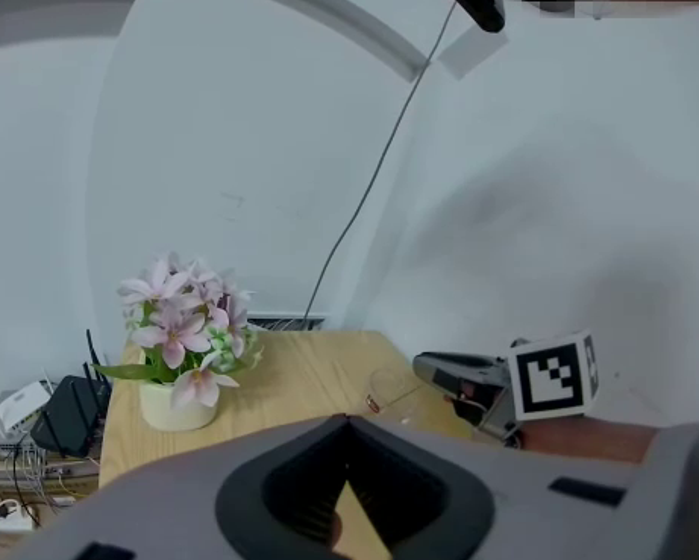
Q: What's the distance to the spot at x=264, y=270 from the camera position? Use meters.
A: 0.571 meters
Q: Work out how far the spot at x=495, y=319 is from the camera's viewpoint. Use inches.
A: 16.9 inches
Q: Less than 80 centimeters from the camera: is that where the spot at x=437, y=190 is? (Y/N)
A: Y
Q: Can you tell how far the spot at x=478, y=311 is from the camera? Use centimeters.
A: 46.1 centimeters
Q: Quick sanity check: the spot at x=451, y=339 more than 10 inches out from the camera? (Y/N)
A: Y
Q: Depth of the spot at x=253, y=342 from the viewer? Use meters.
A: 0.282 meters
